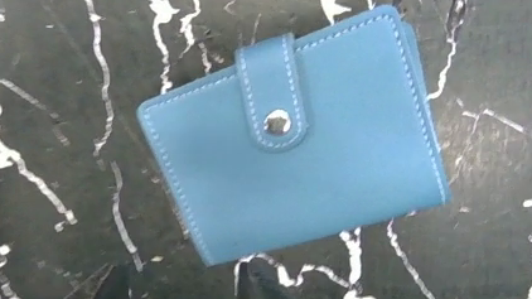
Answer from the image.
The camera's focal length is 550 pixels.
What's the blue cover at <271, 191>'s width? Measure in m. 0.104
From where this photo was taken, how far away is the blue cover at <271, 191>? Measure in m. 0.219
